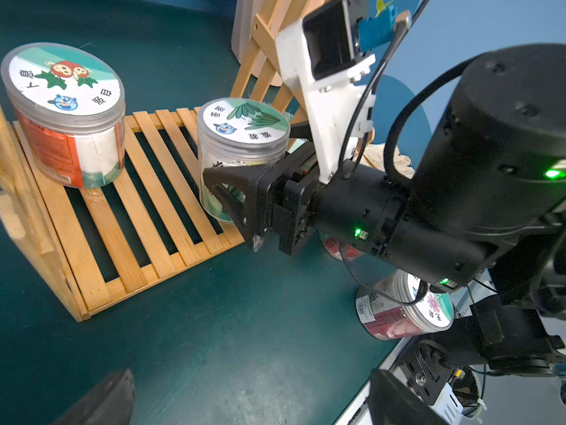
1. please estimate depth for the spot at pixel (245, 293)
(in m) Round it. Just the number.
0.29
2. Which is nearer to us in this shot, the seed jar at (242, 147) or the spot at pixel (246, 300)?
seed jar at (242, 147)
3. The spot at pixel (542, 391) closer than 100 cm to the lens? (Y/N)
Y
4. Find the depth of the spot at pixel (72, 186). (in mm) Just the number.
223
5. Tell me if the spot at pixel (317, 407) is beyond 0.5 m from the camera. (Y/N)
N
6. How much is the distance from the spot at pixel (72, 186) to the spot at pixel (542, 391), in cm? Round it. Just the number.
83
